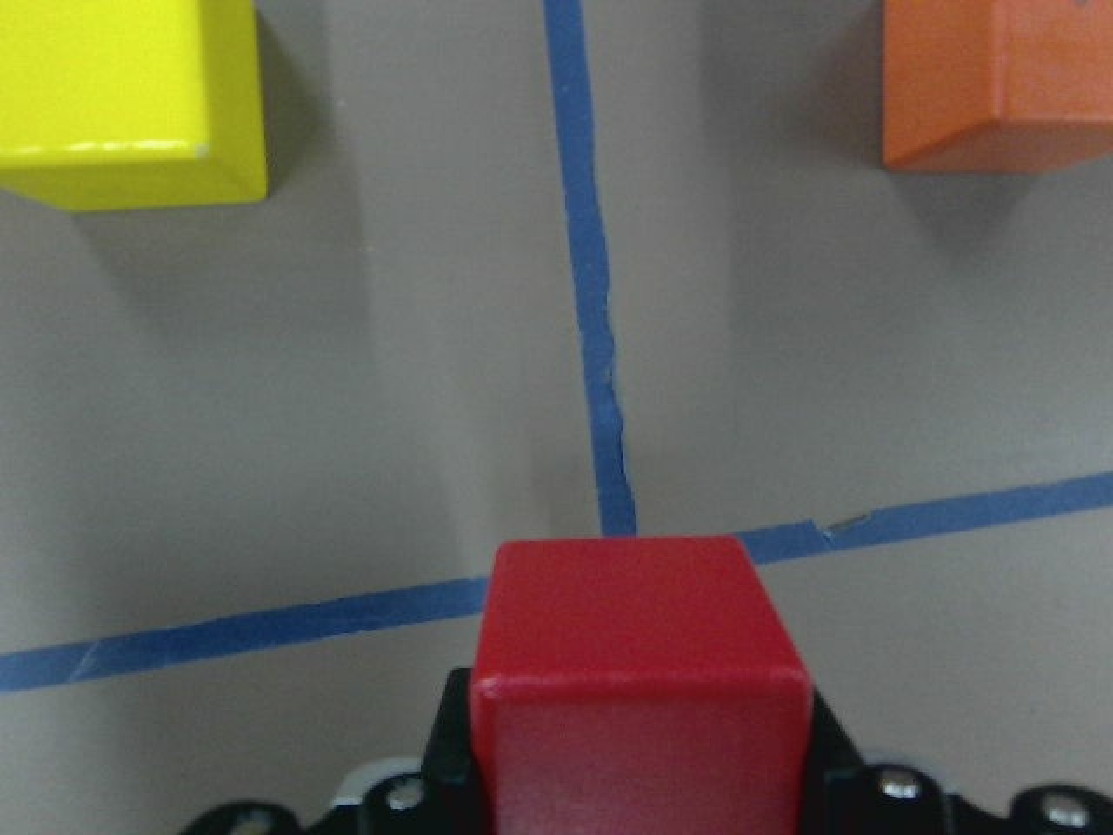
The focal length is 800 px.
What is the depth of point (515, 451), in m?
0.206
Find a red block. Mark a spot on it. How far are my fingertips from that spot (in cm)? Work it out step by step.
Where the fingertips would meet: pixel (623, 709), depth: about 16.0 cm
Red block: pixel (644, 686), depth: about 11.9 cm
Ahead = object depth - fingertip depth = 11.9 - 16.0 = -4.1 cm
Right of the fingertips: about 0.0 cm
Down from the fingertips: about -1.9 cm
Straight-line distance = sqrt(ahead^2 + right^2 + down^2) = sqrt((-4.1)^2 + 0.0^2 + (-1.9)^2) = 4.5 cm
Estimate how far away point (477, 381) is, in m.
0.203
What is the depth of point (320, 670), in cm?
20.5
